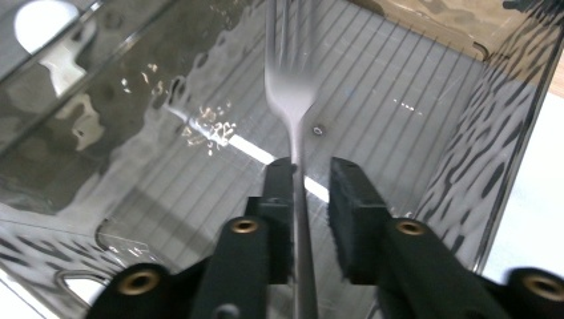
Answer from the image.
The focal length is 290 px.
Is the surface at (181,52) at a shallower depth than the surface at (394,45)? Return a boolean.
true
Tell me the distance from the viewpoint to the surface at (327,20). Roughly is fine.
22 cm
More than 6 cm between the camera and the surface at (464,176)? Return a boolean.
true
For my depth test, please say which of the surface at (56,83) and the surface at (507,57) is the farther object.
the surface at (507,57)
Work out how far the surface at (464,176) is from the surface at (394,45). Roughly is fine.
12 cm
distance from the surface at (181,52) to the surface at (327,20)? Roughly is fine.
12 cm
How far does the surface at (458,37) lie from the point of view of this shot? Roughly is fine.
21 cm
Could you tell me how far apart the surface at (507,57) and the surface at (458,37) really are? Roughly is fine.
4 cm
